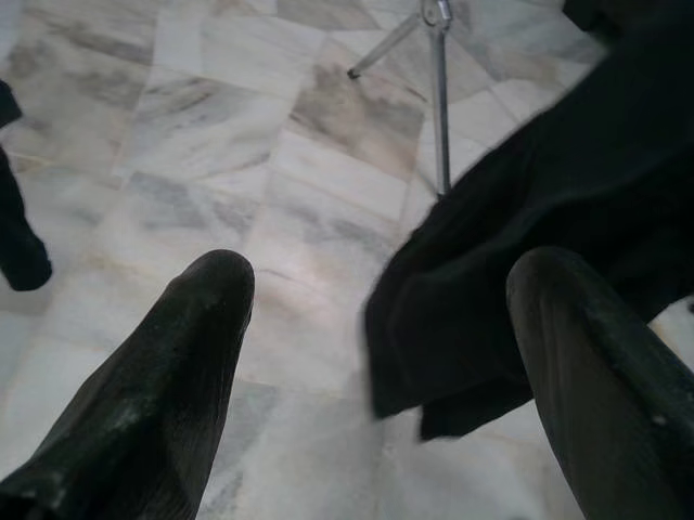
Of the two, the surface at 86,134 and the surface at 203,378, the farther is the surface at 86,134.
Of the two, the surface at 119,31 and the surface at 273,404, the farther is the surface at 119,31.
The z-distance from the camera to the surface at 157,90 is 37.0 inches.
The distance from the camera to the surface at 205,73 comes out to 39.0 inches.
